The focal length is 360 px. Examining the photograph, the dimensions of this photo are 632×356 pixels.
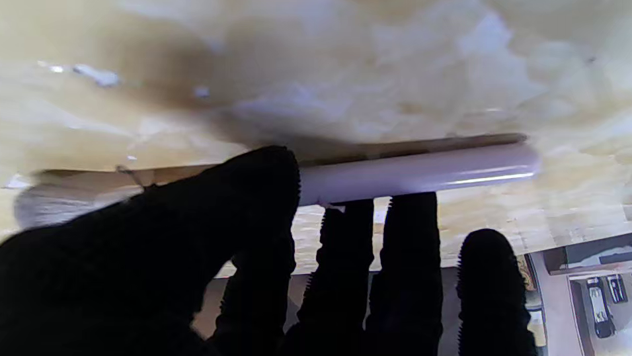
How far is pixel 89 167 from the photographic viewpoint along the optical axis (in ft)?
0.34

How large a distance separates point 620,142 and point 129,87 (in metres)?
0.15

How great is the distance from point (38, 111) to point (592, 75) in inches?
4.84

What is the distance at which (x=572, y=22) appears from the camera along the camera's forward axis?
0.225 feet

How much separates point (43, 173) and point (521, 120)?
0.456 feet

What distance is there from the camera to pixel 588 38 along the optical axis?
2.88 inches

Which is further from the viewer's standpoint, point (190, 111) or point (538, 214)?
point (538, 214)

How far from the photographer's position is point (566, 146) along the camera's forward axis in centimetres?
12.5

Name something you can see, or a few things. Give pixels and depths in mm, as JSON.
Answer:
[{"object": "table", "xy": [334, 50], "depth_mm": 68}]

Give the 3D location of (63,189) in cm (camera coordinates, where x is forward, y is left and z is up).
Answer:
(10.7, 7.9, -0.4)

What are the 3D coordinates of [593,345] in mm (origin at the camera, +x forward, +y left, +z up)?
(1683, -1262, -766)

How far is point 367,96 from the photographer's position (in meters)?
0.08

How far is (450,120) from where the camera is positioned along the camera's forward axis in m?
0.10

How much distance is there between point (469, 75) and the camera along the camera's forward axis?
8.0 centimetres

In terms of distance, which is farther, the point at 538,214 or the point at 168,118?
the point at 538,214

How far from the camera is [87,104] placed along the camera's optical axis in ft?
0.24

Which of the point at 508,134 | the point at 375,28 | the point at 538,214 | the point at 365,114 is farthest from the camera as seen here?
the point at 538,214
